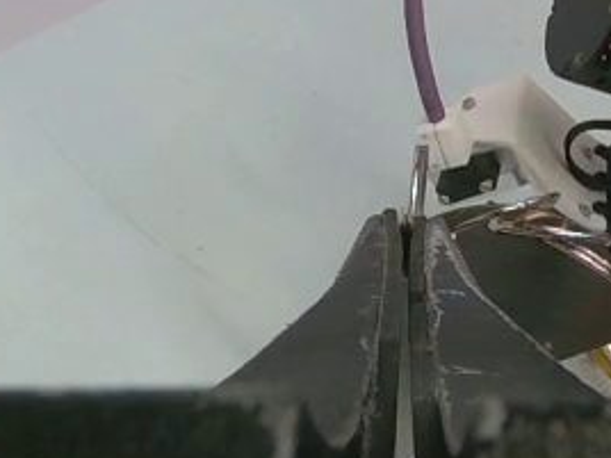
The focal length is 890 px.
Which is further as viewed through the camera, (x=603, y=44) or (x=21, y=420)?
(x=603, y=44)

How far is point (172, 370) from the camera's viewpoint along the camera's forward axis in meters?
0.479

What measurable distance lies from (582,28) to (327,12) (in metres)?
0.427

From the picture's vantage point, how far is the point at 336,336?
0.097m

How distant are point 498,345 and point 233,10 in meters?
0.656

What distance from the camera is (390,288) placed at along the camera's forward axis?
0.368ft

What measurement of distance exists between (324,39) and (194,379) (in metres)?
0.300

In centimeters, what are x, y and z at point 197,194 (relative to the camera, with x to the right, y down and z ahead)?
(-6.6, -2.3, 57.1)

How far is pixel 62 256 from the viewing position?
552 millimetres

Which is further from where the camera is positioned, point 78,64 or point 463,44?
point 78,64

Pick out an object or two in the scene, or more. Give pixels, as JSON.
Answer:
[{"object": "keyring", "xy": [418, 181]}]

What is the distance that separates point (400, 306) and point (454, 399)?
0.030 metres

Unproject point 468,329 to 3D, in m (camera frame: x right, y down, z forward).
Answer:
(0.018, 0.011, 0.097)

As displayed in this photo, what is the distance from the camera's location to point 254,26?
27.42 inches

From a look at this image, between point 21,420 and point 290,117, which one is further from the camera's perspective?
point 290,117

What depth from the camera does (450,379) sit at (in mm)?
84

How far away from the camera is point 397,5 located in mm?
685

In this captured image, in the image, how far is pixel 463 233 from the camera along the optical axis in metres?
0.166
